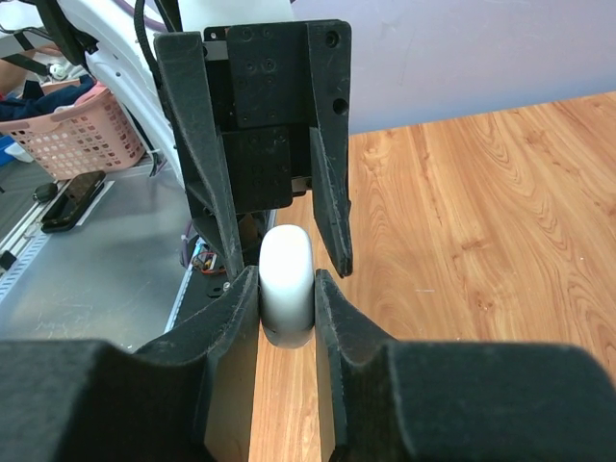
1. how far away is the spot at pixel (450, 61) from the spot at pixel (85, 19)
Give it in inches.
The spot at pixel (85, 19) and the spot at pixel (450, 61) are 22 inches apart.
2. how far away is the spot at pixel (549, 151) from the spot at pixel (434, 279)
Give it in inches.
The spot at pixel (434, 279) and the spot at pixel (549, 151) are 12 inches apart.
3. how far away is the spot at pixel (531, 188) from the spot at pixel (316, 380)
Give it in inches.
The spot at pixel (316, 380) and the spot at pixel (531, 188) are 16 inches apart.
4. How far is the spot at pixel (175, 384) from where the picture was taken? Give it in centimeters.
The spot at pixel (175, 384) has a depth from the camera of 5 centimeters.
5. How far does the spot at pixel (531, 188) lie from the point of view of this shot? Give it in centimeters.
The spot at pixel (531, 188) is at a depth of 53 centimeters.
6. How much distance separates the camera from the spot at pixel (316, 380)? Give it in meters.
The spot at pixel (316, 380) appears at a camera distance of 0.41 meters.
